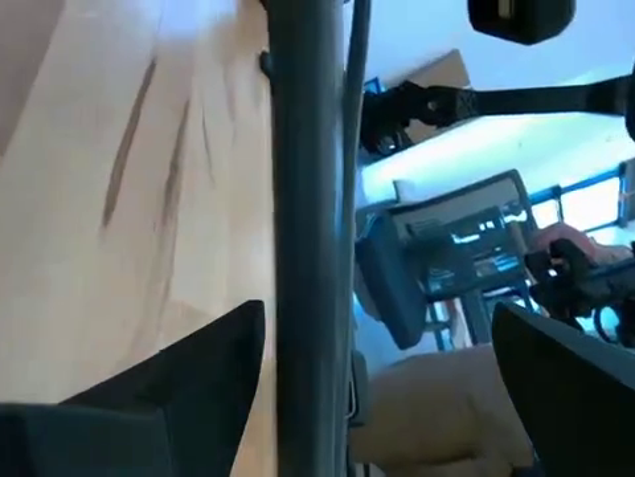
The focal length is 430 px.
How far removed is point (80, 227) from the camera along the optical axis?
0.642 ft

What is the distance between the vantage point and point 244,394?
0.089m

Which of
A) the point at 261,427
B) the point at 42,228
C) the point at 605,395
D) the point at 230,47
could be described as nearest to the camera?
the point at 605,395

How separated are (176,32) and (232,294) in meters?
0.197

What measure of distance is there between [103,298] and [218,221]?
108 mm

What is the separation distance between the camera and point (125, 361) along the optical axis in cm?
19.4

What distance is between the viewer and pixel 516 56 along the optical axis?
283.1 centimetres

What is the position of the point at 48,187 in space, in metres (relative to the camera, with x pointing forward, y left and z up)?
(0.188, 0.117, 0.022)

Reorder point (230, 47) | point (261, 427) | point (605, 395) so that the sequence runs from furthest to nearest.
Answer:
1. point (230, 47)
2. point (261, 427)
3. point (605, 395)

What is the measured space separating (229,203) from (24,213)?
0.147 meters

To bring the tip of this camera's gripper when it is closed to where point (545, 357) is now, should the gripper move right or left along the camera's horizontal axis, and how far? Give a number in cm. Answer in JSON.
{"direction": "right", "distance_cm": 2.7}

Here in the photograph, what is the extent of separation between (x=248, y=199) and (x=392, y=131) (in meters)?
0.394

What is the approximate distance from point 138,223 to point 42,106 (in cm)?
6.8

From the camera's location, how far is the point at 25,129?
187 millimetres

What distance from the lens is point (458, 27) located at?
9.606 ft

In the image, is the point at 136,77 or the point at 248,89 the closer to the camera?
the point at 136,77

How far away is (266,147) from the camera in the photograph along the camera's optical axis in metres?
0.388

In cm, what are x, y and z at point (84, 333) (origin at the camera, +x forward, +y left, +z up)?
(18.1, 9.8, -4.0)

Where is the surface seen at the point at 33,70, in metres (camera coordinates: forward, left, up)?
(0.200, 0.131, 0.077)

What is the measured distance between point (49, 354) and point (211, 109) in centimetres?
21.6

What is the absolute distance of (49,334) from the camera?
16.8cm

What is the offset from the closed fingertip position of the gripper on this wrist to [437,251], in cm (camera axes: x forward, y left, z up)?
(181.2, -52.8, -3.7)

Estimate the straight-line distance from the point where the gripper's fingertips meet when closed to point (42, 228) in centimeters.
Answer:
14.7

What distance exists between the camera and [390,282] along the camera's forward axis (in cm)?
159.6

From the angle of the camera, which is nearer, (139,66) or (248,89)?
(139,66)

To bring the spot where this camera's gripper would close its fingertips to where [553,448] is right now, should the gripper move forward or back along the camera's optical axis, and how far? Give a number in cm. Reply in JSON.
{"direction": "back", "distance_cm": 3.8}
